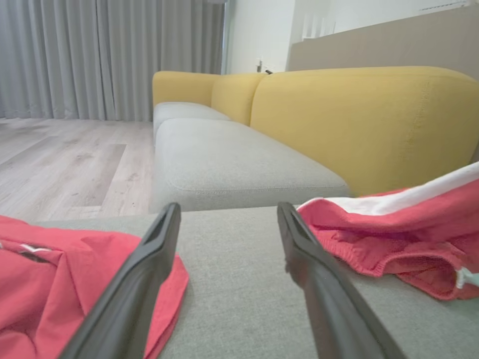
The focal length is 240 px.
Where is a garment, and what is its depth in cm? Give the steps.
Position in the image: (443, 233)
Opposite edges: (422, 185), (450, 299)
Apparent span = sqrt((450 - 422)^2 + (299 - 185)^2) = 117 px
Real span: about 11.9 cm
Depth = focal length * real span / apparent span = 240 * 11.9 / 117 = 24.4 cm
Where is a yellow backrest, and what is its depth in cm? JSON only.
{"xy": [385, 122], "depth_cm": 67.6}
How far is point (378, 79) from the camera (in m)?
0.720
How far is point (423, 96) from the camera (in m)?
0.603
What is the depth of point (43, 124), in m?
2.679
